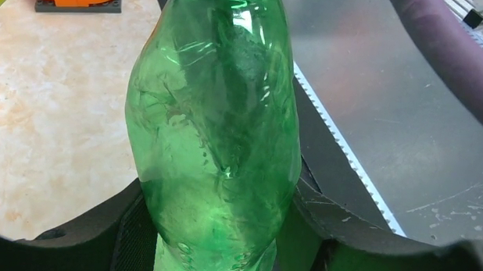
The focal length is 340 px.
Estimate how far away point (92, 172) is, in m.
0.359
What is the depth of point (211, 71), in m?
0.086
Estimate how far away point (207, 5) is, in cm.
8.4
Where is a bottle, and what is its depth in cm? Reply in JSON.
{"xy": [212, 123], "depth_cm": 8.9}
